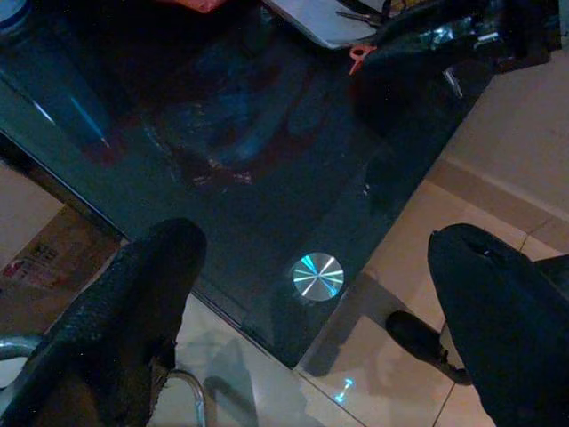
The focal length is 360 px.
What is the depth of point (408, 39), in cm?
19.4
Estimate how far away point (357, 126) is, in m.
0.244
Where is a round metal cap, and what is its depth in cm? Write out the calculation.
Pixel: (316, 273)
Edges: (292, 277), (343, 277)
Apparent size = 343 - 292 = 51 px
True size ≈ 2.9 cm
Depth = focal length · true size / apparent size = 360 · 2.9 / 51 = 20.5 cm
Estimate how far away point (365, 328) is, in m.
0.734
